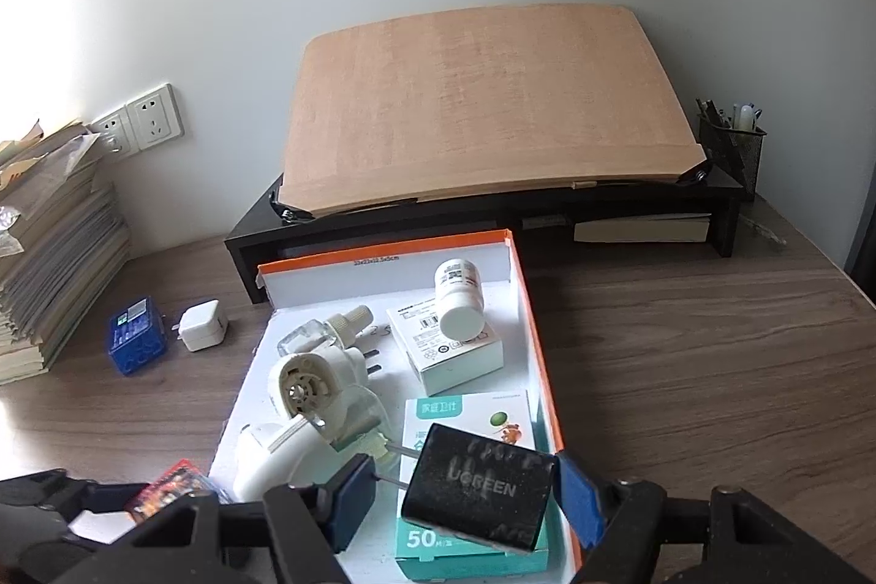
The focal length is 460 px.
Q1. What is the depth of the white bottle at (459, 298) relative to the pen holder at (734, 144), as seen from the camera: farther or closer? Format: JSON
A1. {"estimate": "closer"}

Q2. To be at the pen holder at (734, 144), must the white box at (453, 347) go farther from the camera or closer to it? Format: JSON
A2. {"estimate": "farther"}

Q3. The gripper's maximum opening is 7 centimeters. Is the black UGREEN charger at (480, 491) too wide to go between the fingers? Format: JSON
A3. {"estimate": false}

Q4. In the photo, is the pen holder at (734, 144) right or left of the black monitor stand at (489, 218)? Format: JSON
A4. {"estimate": "right"}

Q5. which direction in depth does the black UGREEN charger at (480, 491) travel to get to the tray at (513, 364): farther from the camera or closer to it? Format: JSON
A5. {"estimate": "farther"}

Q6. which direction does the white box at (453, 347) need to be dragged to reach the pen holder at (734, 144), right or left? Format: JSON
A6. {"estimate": "right"}

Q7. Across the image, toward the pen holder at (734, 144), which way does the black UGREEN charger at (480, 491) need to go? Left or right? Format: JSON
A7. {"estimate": "right"}

